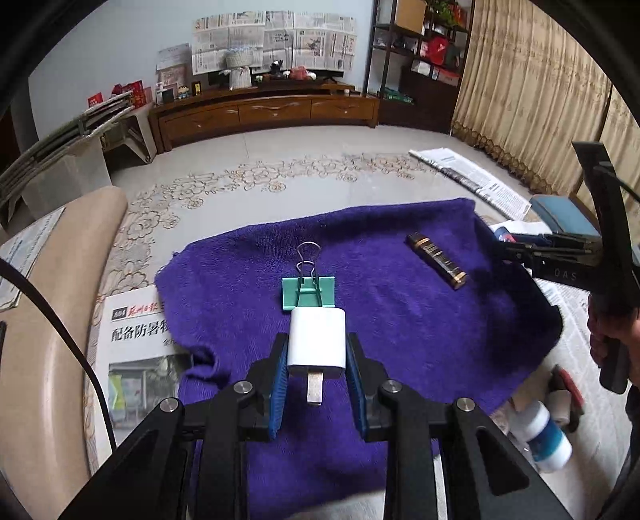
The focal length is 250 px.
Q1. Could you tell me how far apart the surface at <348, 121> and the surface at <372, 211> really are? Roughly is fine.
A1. 2.0m

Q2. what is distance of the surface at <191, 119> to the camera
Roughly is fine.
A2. 1.3m

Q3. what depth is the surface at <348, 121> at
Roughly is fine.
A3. 1.8m

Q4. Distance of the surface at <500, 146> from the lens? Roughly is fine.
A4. 1.6m

